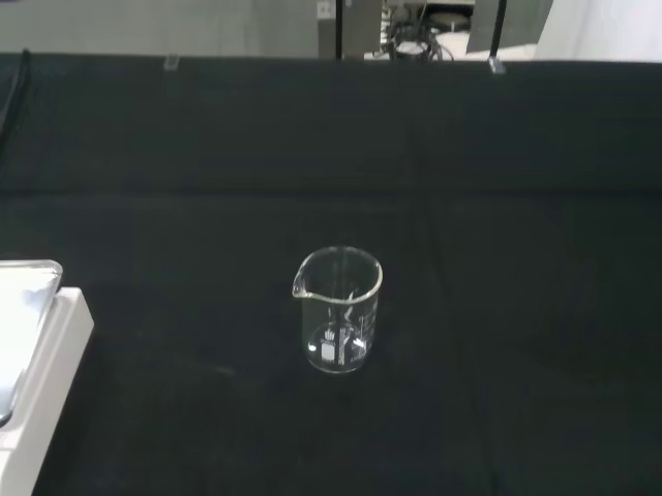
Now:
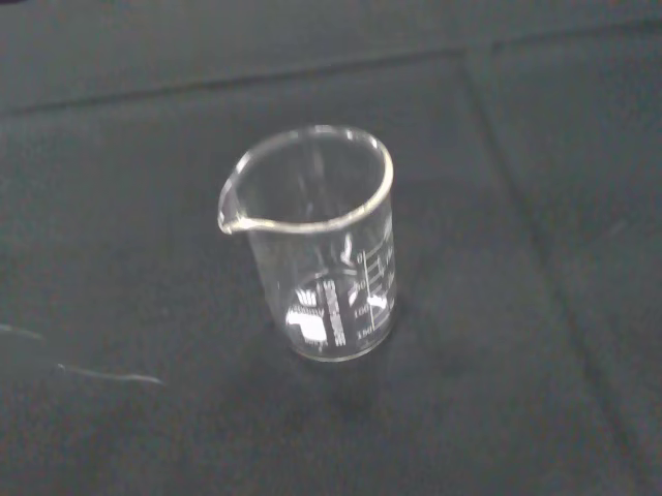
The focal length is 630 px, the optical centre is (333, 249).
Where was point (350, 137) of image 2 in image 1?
[363, 255]
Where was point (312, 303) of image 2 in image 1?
[332, 338]
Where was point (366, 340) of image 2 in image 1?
[353, 363]
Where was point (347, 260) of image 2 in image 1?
[347, 318]
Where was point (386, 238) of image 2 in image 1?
[374, 310]
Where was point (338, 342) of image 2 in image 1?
[340, 362]
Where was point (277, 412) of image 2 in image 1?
[302, 396]
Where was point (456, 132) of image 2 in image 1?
[413, 246]
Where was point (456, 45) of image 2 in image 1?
[418, 187]
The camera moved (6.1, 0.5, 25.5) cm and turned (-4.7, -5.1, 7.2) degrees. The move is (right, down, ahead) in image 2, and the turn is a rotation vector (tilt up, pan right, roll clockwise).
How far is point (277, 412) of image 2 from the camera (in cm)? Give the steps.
In image 1: (302, 396)
Lens distortion: small
Without the rotation = (302, 396) rotated by (4.7, 5.1, -7.2) degrees = (373, 342)
Parallax in x = 373 − 277 = 96 px
Pixels from centre = 373 − 333 = 40 px
Depth = (focal length × move right − pixels from centre × move ahead) ÷ parallax = (630 × 6.1 − 40 × 25.5) ÷ 96 = (3843 − 1020) ÷ 96 = 2823 ÷ 96 = 29.4 cm
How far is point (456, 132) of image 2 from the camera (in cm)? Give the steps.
In image 1: (413, 246)
Lens distortion: small
Without the rotation = (413, 246) rotated by (4.7, 5.1, -7.2) degrees = (467, 180)
Parallax in y = 180 − 132 = 48 px
Pixels from centre = 180 − 249 = -69 px
Depth = (focal length × move down − pixels from centre × move ahead) ÷ parallax = (630 × 0.5 − (-69) × 25.5) ÷ 48 = (315 − (-1759.5)) ÷ 48 = 2074.5 ÷ 48 = 43.2 cm
